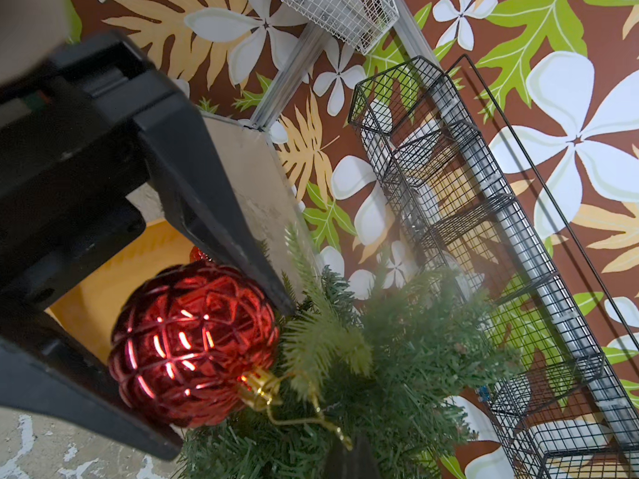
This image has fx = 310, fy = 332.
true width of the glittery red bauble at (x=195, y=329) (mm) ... 42
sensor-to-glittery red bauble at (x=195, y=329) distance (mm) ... 95
